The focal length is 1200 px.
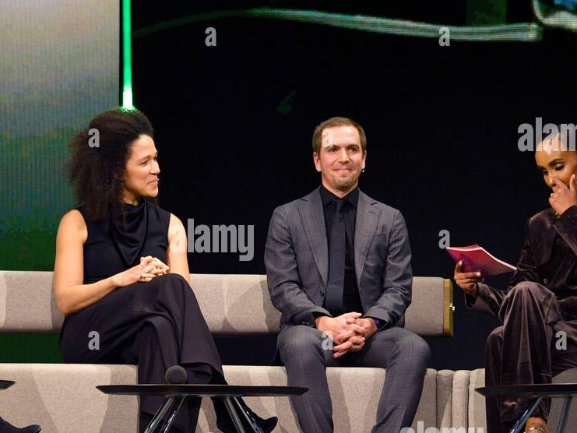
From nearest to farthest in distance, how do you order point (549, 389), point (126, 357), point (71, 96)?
point (549, 389)
point (126, 357)
point (71, 96)

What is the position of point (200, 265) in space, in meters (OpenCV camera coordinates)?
(-0.37, 0.21, 5.03)

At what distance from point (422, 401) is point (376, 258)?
514 mm

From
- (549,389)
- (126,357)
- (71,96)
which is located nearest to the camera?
(549,389)

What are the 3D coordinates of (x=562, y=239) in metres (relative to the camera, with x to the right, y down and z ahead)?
(0.92, 0.08, 4.08)

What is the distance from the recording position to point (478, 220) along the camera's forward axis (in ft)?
16.9

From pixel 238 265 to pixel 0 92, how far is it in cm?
121

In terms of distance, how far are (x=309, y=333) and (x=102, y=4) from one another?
70.9 inches

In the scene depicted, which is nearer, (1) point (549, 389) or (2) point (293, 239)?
(1) point (549, 389)

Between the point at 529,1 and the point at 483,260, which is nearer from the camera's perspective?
the point at 483,260

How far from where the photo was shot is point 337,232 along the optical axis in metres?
4.17

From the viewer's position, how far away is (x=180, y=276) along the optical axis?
3650 millimetres

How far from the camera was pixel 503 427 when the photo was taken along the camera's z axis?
12.0 feet

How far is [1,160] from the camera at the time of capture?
4.64m

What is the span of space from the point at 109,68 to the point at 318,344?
5.41ft

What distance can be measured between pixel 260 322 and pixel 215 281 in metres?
0.22

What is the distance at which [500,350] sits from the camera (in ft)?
12.5

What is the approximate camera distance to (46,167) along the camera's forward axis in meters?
4.66

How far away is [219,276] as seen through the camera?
4296 mm

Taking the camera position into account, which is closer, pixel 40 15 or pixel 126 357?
pixel 126 357

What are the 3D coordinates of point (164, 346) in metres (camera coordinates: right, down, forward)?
(-0.37, 0.39, 3.53)

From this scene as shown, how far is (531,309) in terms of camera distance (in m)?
3.78

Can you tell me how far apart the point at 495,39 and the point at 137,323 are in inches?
91.3
